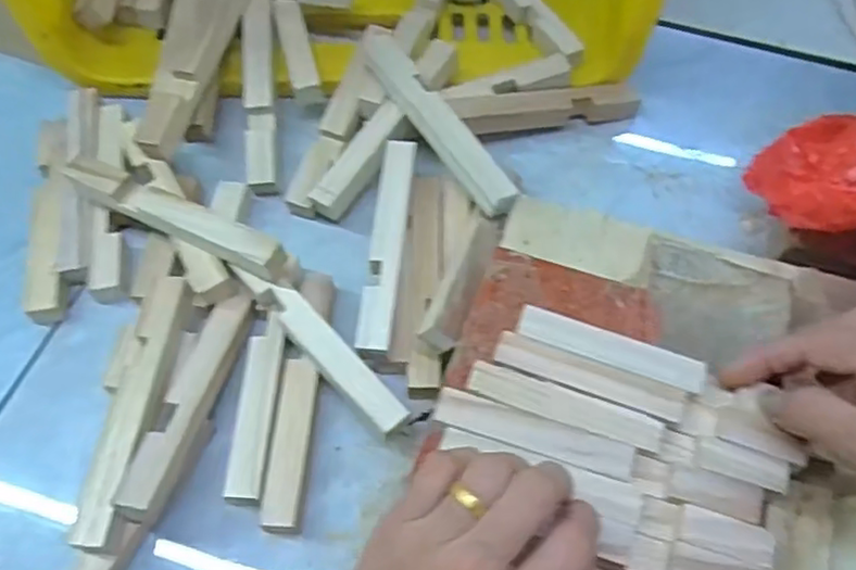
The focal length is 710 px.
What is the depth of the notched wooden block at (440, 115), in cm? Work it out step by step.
Edge pixels: (366, 38), (508, 210)
Physical span ~ 14.7 cm
Span in the image = sqrt((508 - 366)**2 + (210 - 38)**2) = 223 px
Depth = focal length * physical span / span in the image = 710 * 14.7 / 223 = 46.8 cm
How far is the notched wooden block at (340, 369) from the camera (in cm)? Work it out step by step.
Edge pixels: (270, 290), (398, 428)
Physical span ~ 10.5 cm
Span in the image = sqrt((398 - 270)**2 + (428 - 290)**2) = 188 px
Depth = focal length * physical span / span in the image = 710 * 10.5 / 188 = 39.7 cm
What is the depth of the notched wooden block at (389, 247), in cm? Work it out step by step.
Edge pixels: (402, 140), (370, 353)
Physical span ~ 13.2 cm
Span in the image = sqrt((402 - 370)**2 + (353 - 140)**2) = 215 px
Depth = focal length * physical span / span in the image = 710 * 13.2 / 215 = 43.6 cm
